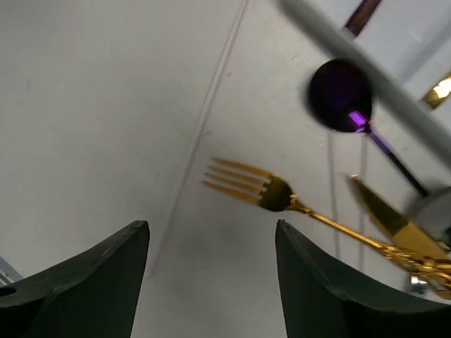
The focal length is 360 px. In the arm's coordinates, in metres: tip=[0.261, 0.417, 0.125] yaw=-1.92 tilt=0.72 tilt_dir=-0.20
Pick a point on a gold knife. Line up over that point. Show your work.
Gold knife: pixel (408, 236)
Spot straight below the gripper: (238, 185)
Offset right in the picture ~ 0.121 m
Offset up in the picture ~ -0.032 m
Picture right, in the arm's axes = (cos(yaw), sin(yaw)) = (cos(-1.92), sin(-1.92)) = (-0.342, -0.940)
Picture up, in the arm's axes = (-sin(yaw), cos(yaw)) = (0.940, -0.342)
Move = offset right * picture right + offset up * picture up = 0.121 * (-0.342, -0.940) + (-0.032) * (0.940, -0.342) = (-0.071, -0.103) m
Target = tip + move = (0.261, 0.417) + (-0.071, -0.103) = (0.190, 0.314) m
Length of the move = sqrt((-0.071)**2 + (-0.103)**2) = 0.125 m
Already lined up (within 0.02 m)? 0.125 >= 0.02, so no
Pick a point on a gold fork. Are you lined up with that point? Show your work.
Gold fork: pixel (260, 188)
Spot straight below the gripper: (238, 185)
Offset right in the picture ~ 0.016 m
Offset up in the picture ~ -0.001 m
Picture right, in the arm's axes = (cos(yaw), sin(yaw)) = (cos(-1.92), sin(-1.92)) = (-0.342, -0.940)
Picture up, in the arm's axes = (-sin(yaw), cos(yaw)) = (0.940, -0.342)
Move = offset right * picture right + offset up * picture up = 0.016 * (-0.342, -0.940) + (-0.001) * (0.940, -0.342) = (-0.006, -0.015) m
Target = tip + move = (0.261, 0.417) + (-0.006, -0.015) = (0.255, 0.402) m
Length of the move = sqrt((-0.006)**2 + (-0.015)**2) = 0.016 m
Lined up (within 0.02 m)? 0.016 < 0.02, so yes
